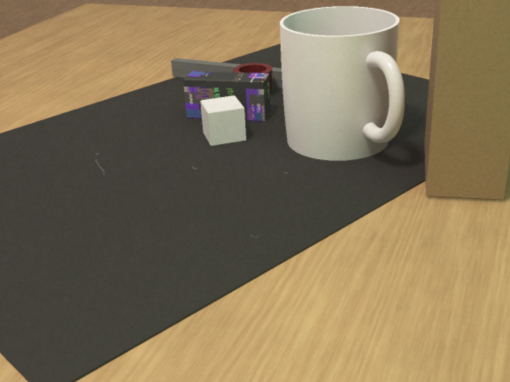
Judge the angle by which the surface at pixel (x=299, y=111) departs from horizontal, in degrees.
87
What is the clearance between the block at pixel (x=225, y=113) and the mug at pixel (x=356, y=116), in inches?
1.2
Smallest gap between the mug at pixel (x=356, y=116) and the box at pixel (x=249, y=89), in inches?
1.1
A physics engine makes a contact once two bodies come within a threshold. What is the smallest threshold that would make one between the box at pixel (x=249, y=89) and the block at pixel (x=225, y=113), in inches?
0.6
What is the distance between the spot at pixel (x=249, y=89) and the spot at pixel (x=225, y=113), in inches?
1.9
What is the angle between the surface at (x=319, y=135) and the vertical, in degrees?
3
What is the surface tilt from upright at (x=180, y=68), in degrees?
0
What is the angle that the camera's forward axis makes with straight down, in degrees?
63
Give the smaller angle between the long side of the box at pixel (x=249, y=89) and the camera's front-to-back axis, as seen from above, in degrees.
75
